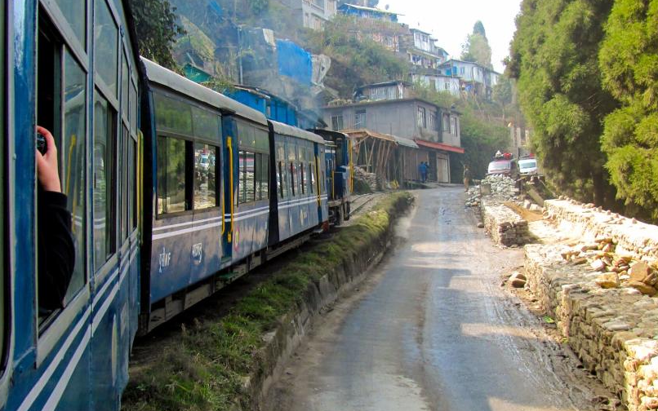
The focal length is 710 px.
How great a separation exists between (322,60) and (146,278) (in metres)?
45.2

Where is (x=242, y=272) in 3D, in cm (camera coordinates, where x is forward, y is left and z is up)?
(1166, 141, -110)

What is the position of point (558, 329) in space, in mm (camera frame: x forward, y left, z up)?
(12807, -4167, -2243)

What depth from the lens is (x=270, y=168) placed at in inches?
535

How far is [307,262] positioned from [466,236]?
12374mm

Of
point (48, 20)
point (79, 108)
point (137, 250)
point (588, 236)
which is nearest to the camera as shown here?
point (48, 20)

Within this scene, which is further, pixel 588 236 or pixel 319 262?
pixel 588 236

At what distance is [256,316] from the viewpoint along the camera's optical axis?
9.41 meters

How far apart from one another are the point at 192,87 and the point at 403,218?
21814 mm

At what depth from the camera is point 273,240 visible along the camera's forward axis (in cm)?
1387

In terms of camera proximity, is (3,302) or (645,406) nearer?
(3,302)

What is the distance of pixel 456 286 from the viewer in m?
17.4

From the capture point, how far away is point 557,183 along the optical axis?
2466cm

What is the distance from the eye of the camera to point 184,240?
8274mm

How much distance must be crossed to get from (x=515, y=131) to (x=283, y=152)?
181 feet

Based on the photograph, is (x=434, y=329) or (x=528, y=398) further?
(x=434, y=329)

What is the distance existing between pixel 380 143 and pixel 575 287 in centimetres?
2858

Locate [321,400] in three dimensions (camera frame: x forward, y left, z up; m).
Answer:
(8.45, 0.09, -2.32)

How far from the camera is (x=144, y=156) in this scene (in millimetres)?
7431

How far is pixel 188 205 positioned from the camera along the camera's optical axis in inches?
335

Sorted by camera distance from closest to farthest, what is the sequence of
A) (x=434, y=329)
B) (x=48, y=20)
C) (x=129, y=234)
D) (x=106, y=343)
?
(x=48, y=20)
(x=106, y=343)
(x=129, y=234)
(x=434, y=329)

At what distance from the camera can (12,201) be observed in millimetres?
1687

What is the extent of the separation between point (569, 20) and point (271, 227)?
39.5 ft
